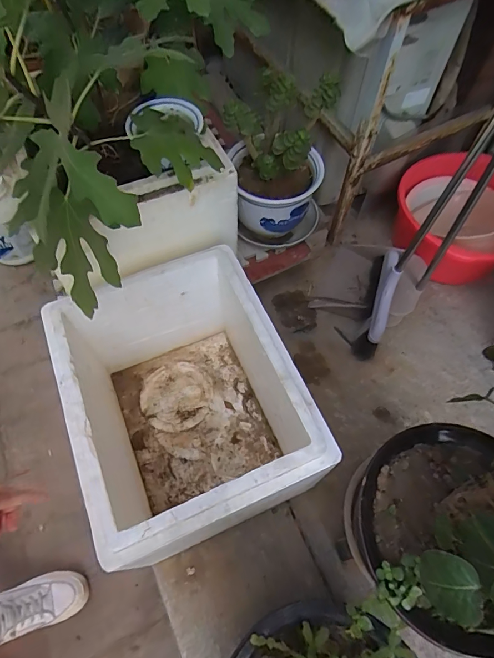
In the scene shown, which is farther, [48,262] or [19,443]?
[19,443]

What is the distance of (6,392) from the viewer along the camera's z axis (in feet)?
3.67

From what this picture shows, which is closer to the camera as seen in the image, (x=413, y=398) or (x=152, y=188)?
(x=152, y=188)

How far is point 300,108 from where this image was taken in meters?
0.82

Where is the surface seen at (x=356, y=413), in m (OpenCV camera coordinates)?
(0.262, 0.202, 0.977)

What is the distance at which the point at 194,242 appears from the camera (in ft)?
2.71

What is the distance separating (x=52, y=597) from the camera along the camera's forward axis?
2.830ft

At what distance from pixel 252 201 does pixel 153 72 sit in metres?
0.30

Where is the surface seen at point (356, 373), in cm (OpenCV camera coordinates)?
(27.5, 11.2, 102.5)

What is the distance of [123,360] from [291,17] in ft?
3.11

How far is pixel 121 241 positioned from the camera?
759mm

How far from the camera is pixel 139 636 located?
0.88m

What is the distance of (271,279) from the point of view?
1142 millimetres

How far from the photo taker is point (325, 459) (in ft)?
2.04

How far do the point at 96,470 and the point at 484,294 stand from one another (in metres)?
1.05

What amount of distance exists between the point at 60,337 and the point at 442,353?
0.90m

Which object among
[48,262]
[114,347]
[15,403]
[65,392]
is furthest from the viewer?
[15,403]

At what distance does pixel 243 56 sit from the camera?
4.451 feet

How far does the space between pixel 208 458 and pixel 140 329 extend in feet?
1.04

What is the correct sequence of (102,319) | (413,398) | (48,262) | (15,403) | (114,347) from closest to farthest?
(48,262), (102,319), (114,347), (413,398), (15,403)

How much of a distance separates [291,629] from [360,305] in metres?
0.71

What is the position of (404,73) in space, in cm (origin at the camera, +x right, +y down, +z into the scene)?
(36.6, -59.5, 95.0)

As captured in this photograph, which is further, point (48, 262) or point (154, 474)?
point (154, 474)
